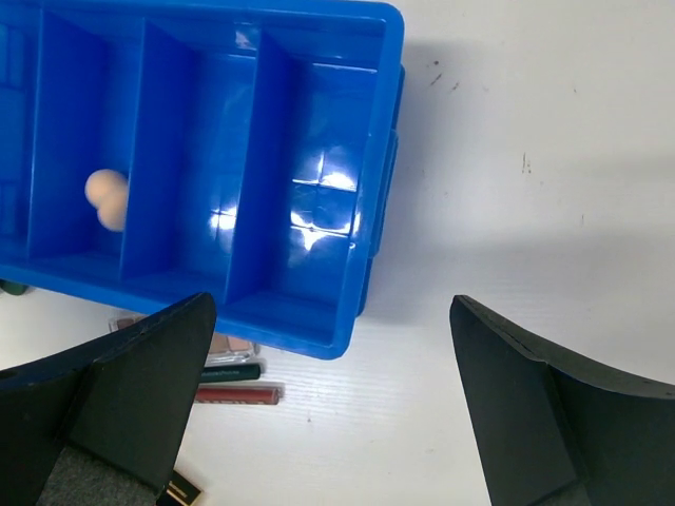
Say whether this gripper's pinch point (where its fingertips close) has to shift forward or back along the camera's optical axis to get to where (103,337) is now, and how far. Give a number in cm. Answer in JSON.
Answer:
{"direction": "back", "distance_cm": 4.8}

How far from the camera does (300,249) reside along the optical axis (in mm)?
321

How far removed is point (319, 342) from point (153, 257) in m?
0.163

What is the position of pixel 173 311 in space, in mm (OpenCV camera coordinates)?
(-51, 18, 121)

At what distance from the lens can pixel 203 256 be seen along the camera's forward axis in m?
0.337

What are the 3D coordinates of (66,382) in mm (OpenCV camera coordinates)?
(-50, 24, 73)

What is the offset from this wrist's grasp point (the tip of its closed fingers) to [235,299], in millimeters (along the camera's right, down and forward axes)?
(-71, 16, 138)

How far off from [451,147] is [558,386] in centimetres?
24.4

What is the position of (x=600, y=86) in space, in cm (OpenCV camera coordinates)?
(16.8, -10.8, 27.1)

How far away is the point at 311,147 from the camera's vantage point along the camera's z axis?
0.312 m

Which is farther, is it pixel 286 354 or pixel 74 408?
pixel 286 354

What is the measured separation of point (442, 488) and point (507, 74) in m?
0.313

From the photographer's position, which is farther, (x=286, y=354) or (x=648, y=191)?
(x=286, y=354)

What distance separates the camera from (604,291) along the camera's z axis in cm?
28.3

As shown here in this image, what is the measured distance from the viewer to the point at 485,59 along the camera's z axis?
0.929ft

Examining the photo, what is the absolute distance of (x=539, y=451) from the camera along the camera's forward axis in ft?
0.264

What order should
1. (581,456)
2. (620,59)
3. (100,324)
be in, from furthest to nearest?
(100,324) > (620,59) > (581,456)

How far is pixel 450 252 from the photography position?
0.302 metres

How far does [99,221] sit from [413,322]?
0.279 metres

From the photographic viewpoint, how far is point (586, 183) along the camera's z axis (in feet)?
0.914

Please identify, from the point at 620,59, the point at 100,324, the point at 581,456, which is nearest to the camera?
the point at 581,456

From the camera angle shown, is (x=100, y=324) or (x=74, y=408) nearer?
(x=74, y=408)

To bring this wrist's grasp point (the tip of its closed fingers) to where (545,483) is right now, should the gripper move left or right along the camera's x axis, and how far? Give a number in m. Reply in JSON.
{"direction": "right", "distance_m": 0.044}

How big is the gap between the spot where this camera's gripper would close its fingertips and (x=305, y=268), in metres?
0.175

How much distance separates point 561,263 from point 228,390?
27.9cm

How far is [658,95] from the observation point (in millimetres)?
265
